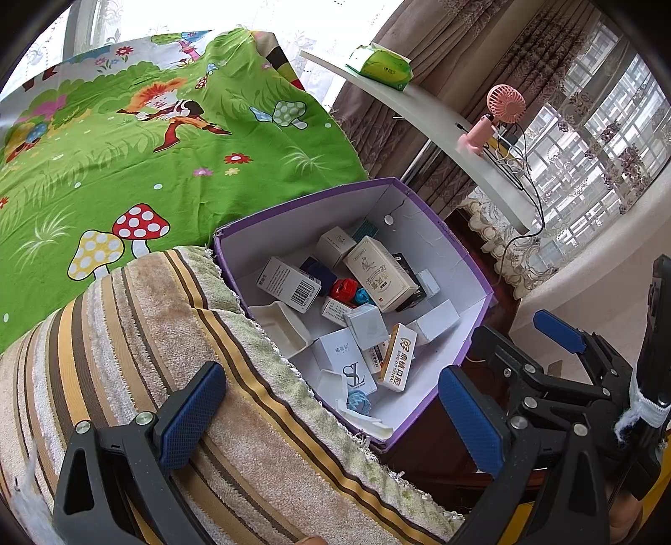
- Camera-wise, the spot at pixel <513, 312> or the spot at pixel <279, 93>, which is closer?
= spot at pixel <279, 93>
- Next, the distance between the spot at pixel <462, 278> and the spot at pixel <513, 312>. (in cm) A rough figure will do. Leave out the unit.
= 138
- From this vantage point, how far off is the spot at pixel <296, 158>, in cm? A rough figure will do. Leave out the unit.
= 30
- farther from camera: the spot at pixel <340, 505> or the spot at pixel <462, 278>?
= spot at pixel <462, 278>
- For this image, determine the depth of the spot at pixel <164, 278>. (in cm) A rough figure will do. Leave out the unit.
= 13
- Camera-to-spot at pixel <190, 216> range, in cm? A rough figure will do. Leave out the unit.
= 22
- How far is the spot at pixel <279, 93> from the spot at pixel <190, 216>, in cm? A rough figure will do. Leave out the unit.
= 27
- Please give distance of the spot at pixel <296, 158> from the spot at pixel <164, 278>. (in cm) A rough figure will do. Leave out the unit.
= 24
